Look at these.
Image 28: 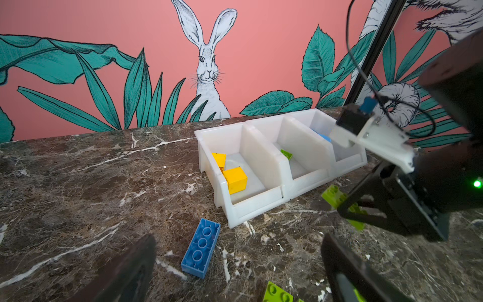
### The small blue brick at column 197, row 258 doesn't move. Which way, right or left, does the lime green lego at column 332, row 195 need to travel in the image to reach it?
Left

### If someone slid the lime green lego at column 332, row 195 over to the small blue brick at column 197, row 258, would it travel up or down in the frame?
Down

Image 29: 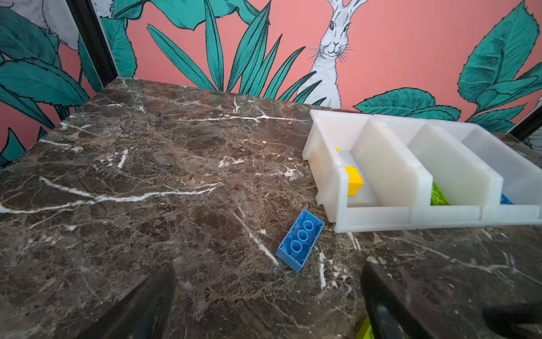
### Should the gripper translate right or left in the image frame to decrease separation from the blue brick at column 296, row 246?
Right

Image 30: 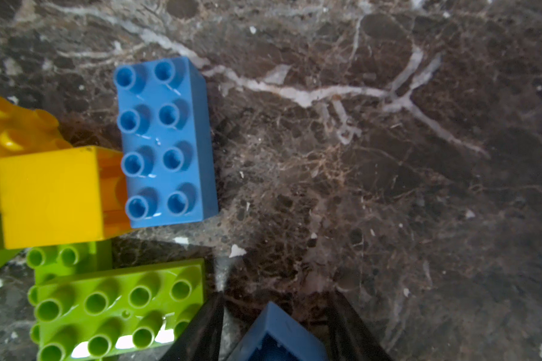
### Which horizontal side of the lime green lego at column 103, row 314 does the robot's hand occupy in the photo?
Right

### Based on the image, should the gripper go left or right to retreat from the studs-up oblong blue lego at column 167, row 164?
Right

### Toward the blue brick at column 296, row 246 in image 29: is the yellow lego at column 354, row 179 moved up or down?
Down

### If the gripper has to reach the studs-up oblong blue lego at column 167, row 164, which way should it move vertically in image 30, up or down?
Up

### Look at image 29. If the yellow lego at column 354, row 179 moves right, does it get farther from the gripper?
Yes

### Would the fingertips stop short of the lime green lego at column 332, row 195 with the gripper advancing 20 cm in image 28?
No

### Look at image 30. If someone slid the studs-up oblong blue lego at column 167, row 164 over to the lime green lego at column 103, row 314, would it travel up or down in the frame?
Down

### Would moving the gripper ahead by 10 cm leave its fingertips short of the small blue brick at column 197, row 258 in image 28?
No

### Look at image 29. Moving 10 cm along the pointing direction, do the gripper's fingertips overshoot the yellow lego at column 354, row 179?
No

